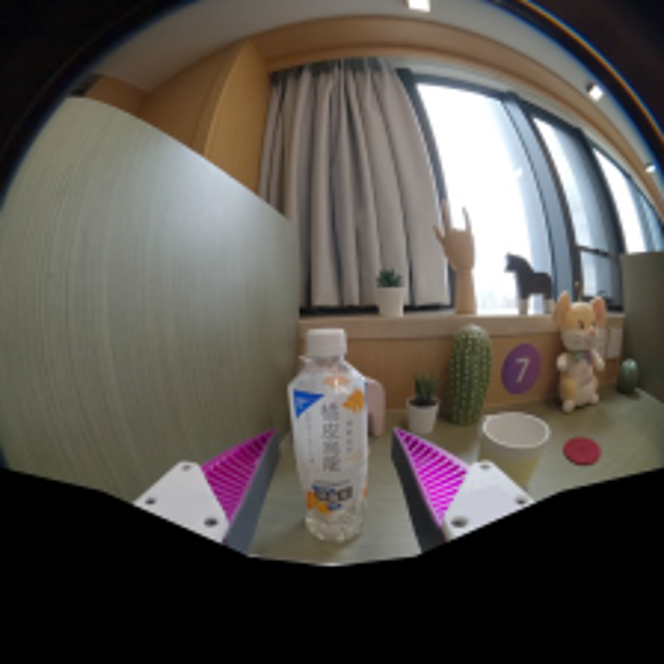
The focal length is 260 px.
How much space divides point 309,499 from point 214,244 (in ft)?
0.893

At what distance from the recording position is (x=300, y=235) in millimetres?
766

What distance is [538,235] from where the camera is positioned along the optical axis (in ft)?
3.091

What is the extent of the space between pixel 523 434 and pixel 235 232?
17.93 inches

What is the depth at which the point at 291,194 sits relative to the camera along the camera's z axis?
75.1 centimetres

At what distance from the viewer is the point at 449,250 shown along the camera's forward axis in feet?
1.845

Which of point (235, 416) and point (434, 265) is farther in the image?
point (434, 265)

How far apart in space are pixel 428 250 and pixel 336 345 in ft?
2.307

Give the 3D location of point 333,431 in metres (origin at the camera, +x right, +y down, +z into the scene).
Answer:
(0.000, 0.073, 0.181)

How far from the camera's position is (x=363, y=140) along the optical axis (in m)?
0.731

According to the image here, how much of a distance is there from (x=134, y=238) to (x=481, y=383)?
0.518m

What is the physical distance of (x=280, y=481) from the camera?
31.3cm

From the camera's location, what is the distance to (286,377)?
46.0 cm

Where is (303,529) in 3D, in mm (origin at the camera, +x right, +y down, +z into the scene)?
(-32, 217, 221)

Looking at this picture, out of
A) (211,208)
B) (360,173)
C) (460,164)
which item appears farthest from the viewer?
(460,164)

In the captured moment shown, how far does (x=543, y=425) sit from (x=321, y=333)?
0.968 ft

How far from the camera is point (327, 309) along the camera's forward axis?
808mm

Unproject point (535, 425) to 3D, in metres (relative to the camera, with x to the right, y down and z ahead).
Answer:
(0.260, 0.121, 0.238)

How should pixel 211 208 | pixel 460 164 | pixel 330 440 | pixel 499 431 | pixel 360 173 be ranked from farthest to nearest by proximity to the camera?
pixel 460 164
pixel 360 173
pixel 499 431
pixel 211 208
pixel 330 440

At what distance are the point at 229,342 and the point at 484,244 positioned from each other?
1136 mm

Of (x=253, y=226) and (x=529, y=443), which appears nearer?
(x=529, y=443)

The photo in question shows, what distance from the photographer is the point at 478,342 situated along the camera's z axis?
39.9 cm

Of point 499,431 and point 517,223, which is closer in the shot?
point 499,431
